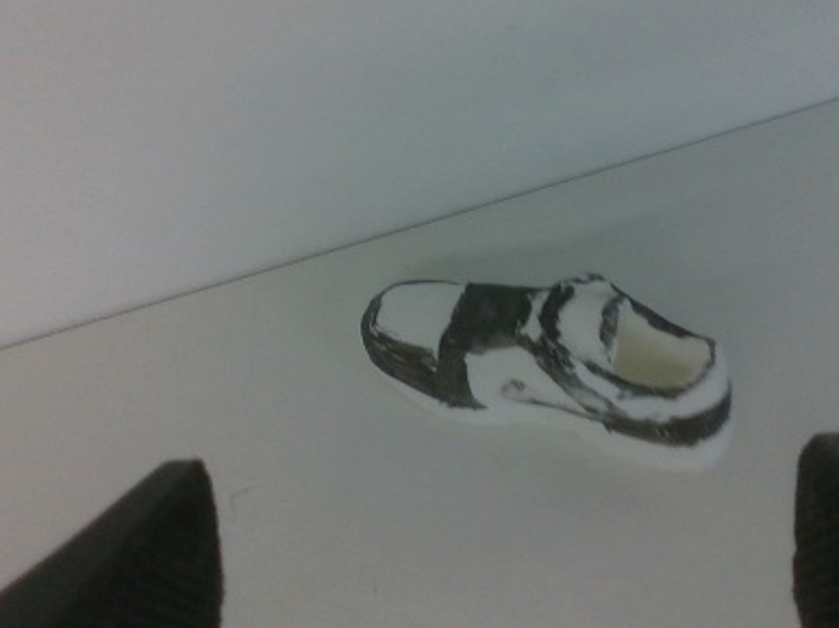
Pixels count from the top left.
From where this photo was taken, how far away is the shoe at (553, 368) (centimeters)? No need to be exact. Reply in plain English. Measured from the camera, the shoe at (553, 368) is 40 cm away.
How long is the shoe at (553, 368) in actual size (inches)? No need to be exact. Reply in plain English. From one end to the other, the shoe at (553, 368) is roughly 7 in.
